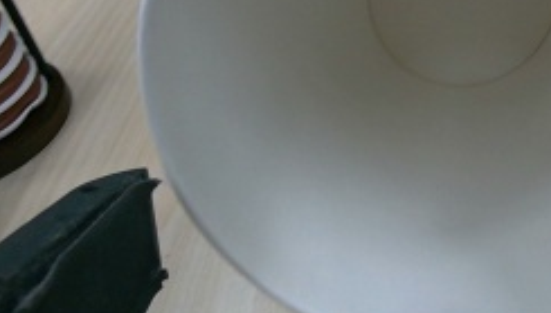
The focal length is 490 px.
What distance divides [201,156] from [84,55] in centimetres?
30.6

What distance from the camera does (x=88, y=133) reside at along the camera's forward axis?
30.7cm

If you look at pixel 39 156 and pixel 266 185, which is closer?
pixel 266 185

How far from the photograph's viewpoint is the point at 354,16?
0.127m

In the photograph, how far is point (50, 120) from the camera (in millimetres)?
304

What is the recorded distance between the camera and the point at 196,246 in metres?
0.240

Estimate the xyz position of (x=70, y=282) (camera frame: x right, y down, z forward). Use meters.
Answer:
(-0.026, 0.017, 0.069)

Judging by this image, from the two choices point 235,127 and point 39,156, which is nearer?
point 235,127

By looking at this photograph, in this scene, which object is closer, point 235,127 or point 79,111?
point 235,127

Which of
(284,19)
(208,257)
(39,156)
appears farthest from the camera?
(39,156)

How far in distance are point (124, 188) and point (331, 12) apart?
0.067 metres

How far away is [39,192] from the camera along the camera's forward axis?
282 mm

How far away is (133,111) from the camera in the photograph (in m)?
0.313

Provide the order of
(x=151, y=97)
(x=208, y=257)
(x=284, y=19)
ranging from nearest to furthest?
(x=151, y=97) → (x=284, y=19) → (x=208, y=257)

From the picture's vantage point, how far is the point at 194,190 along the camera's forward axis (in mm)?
86

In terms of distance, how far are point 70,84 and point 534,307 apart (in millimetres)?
328

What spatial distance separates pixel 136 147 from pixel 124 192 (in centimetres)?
21.8

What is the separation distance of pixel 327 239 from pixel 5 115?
252 mm

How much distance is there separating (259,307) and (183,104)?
14.6cm

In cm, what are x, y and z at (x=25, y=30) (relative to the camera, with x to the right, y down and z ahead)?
(-14.2, -7.3, 30.5)

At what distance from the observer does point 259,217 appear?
9.3cm

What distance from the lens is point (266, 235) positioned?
91mm

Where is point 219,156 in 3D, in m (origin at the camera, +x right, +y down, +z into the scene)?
(-0.010, 0.000, 0.092)
